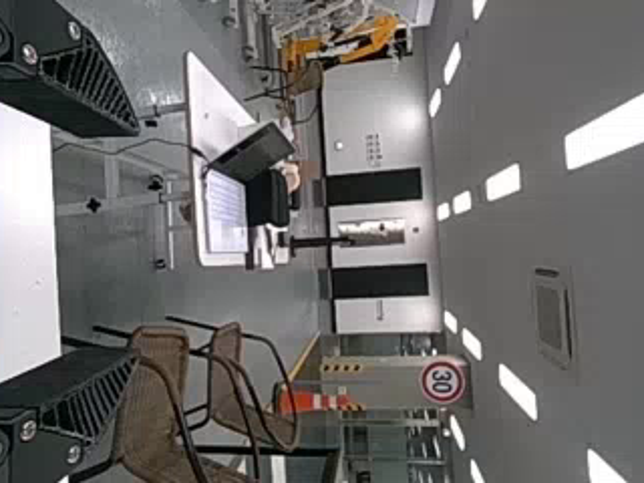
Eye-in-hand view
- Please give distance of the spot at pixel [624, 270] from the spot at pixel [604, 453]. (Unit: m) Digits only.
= 1.44
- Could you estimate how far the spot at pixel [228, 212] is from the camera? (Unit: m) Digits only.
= 1.35
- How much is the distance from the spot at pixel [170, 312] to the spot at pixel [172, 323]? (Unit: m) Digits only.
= 0.06
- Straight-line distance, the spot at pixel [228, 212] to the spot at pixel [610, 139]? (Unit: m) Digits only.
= 2.68
